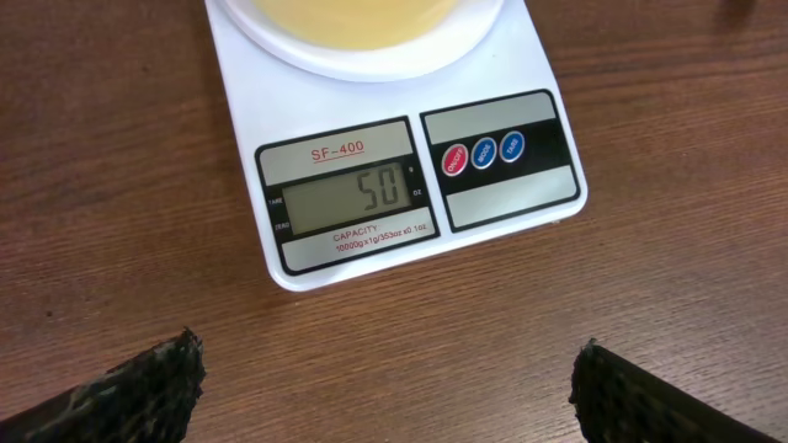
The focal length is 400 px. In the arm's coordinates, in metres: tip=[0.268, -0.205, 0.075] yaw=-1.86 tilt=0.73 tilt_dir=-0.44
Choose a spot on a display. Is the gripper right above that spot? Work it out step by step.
Display: at (346, 197)
Going straight down, the gripper lands at: (366, 347)
Gap right in the picture ~ -0.012 m
Gap up in the picture ~ 0.062 m
Picture right, in the arm's axes = (cos(yaw), sin(yaw)) = (cos(-1.86), sin(-1.86)) = (-0.285, -0.958)
Picture up, in the arm's axes = (-sin(yaw), cos(yaw)) = (0.958, -0.285)
Move = gap right * picture right + gap up * picture up = -0.012 * (-0.285, -0.958) + 0.062 * (0.958, -0.285) = (0.063, -0.006) m
Goal = tip + move = (0.268, -0.205) + (0.063, -0.006) = (0.331, -0.211) m
Distance to move = sqrt(0.063**2 + (-0.006)**2) = 0.063 m
Lined up (within 0.02 m)? 0.063 >= 0.02, so no
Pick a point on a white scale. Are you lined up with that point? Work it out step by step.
White scale: at (409, 149)
Going straight down, the gripper lands at: (366, 347)
Gap right in the picture ~ 0.015 m
Gap up in the picture ~ 0.085 m
Picture right, in the arm's axes = (cos(yaw), sin(yaw)) = (cos(-1.86), sin(-1.86)) = (-0.285, -0.958)
Picture up, in the arm's axes = (-sin(yaw), cos(yaw)) = (0.958, -0.285)
Move = gap right * picture right + gap up * picture up = 0.015 * (-0.285, -0.958) + 0.085 * (0.958, -0.285) = (0.077, -0.039) m
Goal = tip + move = (0.268, -0.205) + (0.077, -0.039) = (0.345, -0.244) m
Distance to move = sqrt(0.077**2 + (-0.039)**2) = 0.086 m
Lined up (within 0.02 m)? 0.086 >= 0.02, so no
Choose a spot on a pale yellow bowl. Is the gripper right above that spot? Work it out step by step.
Pale yellow bowl: at (337, 23)
Going straight down, the gripper lands at: (366, 347)
Gap right in the picture ~ -0.019 m
Gap up in the picture ~ 0.129 m
Picture right, in the arm's axes = (cos(yaw), sin(yaw)) = (cos(-1.86), sin(-1.86)) = (-0.285, -0.958)
Picture up, in the arm's axes = (-sin(yaw), cos(yaw)) = (0.958, -0.285)
Move = gap right * picture right + gap up * picture up = -0.019 * (-0.285, -0.958) + 0.129 * (0.958, -0.285) = (0.129, -0.019) m
Goal = tip + move = (0.268, -0.205) + (0.129, -0.019) = (0.397, -0.224) m
Distance to move = sqrt(0.129**2 + (-0.019)**2) = 0.130 m
Lined up (within 0.02 m)? 0.130 >= 0.02, so no
